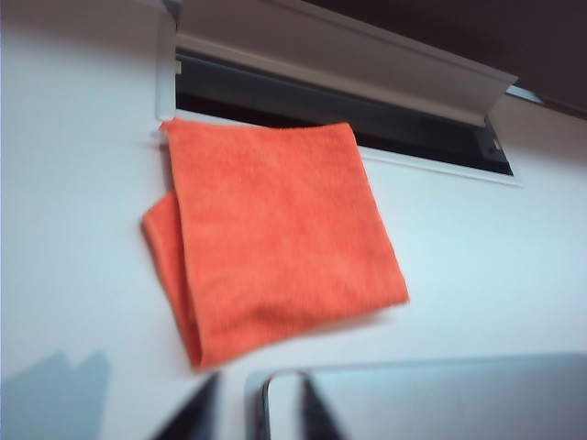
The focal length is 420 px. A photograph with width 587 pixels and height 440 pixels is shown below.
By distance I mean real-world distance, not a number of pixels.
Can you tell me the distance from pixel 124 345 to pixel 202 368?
44mm

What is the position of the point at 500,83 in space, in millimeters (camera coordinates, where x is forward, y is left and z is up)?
(484, -230, 159)

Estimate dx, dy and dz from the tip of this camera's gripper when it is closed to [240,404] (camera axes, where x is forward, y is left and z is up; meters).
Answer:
(0.144, 0.025, -0.067)

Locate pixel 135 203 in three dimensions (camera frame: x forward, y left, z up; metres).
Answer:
(0.270, 0.107, 0.011)

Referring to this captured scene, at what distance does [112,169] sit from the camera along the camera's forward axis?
0.28 m

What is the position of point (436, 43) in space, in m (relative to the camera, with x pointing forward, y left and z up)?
(0.466, -0.150, 0.198)

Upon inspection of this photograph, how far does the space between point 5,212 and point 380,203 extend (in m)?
0.27

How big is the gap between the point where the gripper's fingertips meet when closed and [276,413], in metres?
0.14

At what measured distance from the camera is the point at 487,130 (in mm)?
506

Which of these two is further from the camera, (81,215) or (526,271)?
(526,271)

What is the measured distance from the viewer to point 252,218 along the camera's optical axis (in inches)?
11.16

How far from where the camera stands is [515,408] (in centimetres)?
29.5

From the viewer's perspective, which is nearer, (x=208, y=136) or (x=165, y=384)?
(x=165, y=384)

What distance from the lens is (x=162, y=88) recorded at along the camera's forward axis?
32.5 centimetres

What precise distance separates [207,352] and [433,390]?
0.488ft

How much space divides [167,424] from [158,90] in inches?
9.26

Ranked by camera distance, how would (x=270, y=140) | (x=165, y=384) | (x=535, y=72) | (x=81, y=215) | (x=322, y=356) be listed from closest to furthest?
(x=165, y=384)
(x=81, y=215)
(x=322, y=356)
(x=270, y=140)
(x=535, y=72)

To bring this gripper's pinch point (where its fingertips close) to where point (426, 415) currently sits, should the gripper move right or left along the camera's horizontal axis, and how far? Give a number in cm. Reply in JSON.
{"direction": "right", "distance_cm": 8.8}

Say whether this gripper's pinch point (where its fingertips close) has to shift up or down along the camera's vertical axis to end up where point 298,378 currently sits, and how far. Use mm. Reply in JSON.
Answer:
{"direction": "down", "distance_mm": 52}

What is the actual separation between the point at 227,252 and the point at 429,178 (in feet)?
0.79

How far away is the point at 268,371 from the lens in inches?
10.02

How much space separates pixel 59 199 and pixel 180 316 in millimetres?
102

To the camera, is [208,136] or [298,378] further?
[208,136]

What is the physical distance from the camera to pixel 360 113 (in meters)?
0.42

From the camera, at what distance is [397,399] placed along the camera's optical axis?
258 millimetres

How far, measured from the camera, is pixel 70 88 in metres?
0.29

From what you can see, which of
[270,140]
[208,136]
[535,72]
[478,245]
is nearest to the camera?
[208,136]
